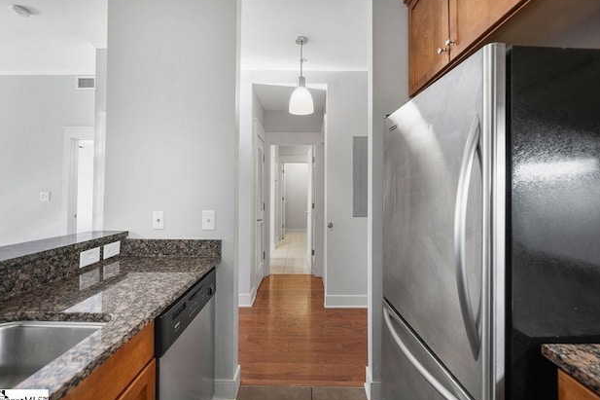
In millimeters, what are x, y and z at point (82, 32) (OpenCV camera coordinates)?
(-2092, -1607, 2847)

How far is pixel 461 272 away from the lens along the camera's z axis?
864mm

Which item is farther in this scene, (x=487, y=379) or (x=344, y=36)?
(x=344, y=36)

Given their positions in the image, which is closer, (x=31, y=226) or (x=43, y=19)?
(x=43, y=19)

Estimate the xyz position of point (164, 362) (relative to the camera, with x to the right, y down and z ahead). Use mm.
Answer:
(-509, 613, 1112)

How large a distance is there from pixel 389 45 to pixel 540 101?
123cm

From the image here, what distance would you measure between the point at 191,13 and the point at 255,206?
216 centimetres

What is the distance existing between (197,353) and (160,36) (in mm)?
1844

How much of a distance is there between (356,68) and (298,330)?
287 cm

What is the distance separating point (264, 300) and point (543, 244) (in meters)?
3.14

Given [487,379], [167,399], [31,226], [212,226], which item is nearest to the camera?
[487,379]

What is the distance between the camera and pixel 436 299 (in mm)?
1018

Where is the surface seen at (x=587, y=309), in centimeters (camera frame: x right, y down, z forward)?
(80, 30, 80)

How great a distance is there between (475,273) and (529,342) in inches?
8.7

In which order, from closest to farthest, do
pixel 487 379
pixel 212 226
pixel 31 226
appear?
pixel 487 379 → pixel 212 226 → pixel 31 226

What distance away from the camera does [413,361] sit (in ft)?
3.87

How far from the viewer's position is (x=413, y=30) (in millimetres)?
1737

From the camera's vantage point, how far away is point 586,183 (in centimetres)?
81

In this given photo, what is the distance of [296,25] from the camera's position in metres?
2.59

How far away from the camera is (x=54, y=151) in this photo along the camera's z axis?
12.7ft

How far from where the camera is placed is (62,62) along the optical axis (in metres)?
3.56

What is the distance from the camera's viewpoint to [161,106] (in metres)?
1.82

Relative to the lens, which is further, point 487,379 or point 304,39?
point 304,39
